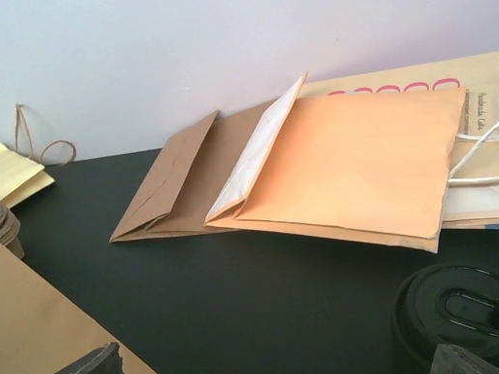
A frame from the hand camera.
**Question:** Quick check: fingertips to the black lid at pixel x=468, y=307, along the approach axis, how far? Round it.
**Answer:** Still 12 cm.

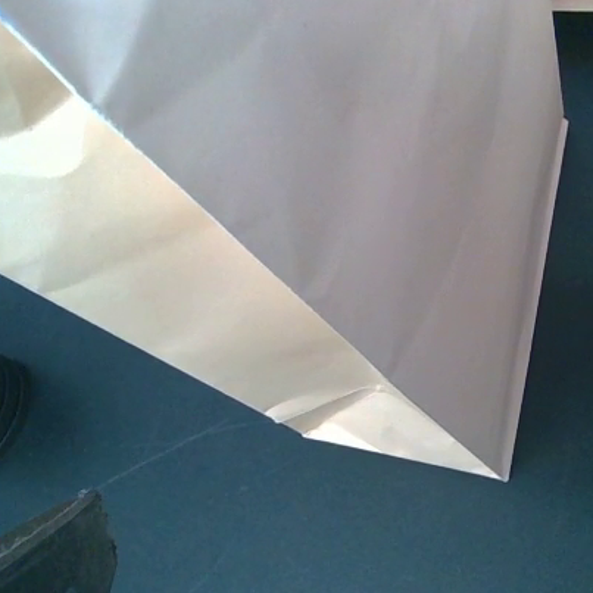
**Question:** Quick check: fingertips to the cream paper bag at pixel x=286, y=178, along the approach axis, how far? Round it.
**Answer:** Still 2 cm.

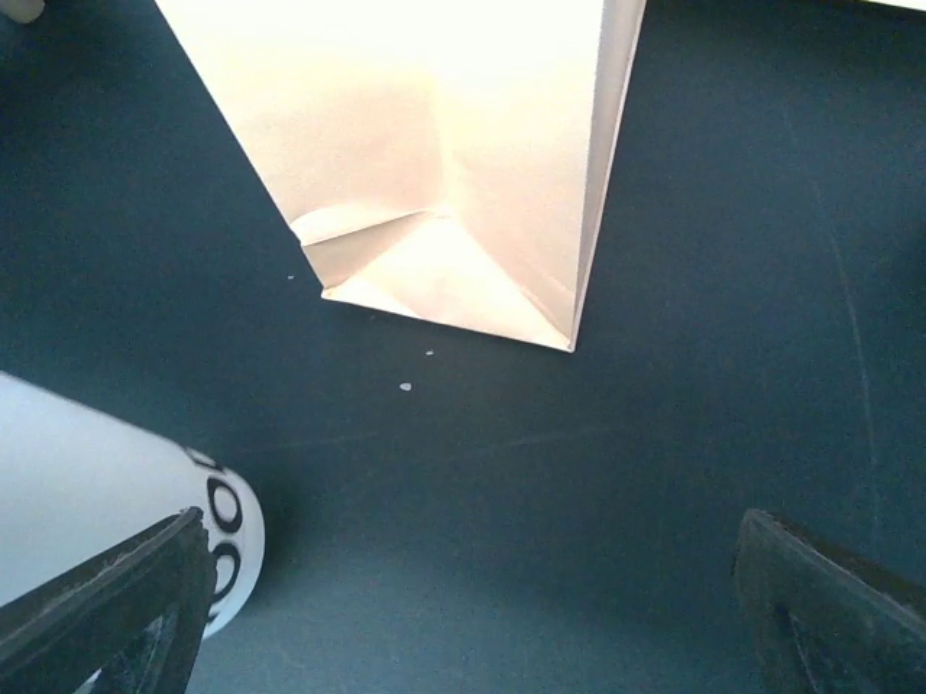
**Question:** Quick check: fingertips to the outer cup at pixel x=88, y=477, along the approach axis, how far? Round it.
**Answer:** Still 3 cm.

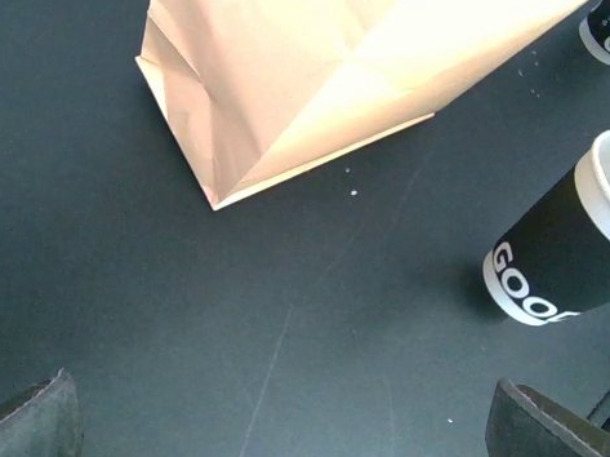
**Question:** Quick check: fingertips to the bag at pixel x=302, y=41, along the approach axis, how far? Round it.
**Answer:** Still 13 cm.

